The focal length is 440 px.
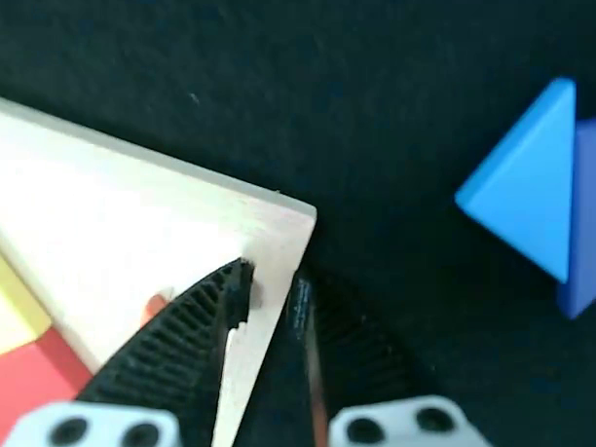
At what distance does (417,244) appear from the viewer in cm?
11.7

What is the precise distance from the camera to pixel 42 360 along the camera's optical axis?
128 mm

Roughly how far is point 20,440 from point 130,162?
0.063 m

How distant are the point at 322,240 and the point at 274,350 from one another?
0.136 ft

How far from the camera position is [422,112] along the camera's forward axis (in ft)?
0.344

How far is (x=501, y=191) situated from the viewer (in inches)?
3.94

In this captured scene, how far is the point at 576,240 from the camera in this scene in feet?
0.338

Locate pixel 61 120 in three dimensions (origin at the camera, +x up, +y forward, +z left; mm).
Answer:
(26, 111, 59)

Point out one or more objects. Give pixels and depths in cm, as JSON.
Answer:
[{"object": "tray", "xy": [160, 212], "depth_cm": 11.6}]

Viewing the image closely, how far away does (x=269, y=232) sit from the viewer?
11.4 centimetres

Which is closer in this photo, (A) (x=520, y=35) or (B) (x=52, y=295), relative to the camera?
(A) (x=520, y=35)

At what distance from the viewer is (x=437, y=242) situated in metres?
0.117

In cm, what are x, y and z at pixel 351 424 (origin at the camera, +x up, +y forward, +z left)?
(-3.4, 7.4, -0.9)

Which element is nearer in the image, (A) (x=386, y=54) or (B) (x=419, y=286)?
(A) (x=386, y=54)

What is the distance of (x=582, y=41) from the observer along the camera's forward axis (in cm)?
9.7

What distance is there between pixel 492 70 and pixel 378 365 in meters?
0.071
